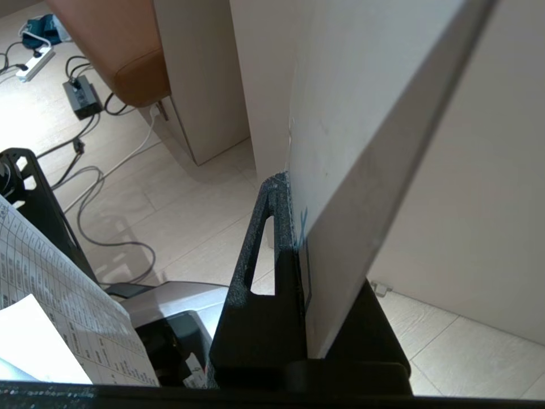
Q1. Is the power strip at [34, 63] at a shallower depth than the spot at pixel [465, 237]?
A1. no

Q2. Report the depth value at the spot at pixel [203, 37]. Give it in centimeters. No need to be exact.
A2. Maybe 99 cm.

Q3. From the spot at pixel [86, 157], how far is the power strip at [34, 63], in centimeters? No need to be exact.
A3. Just about 71 cm.

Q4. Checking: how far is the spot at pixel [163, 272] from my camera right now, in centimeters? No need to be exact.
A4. The depth is 107 cm.

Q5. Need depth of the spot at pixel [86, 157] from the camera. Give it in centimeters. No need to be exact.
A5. Around 135 cm.

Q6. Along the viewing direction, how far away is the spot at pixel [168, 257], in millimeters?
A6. About 1099 mm.

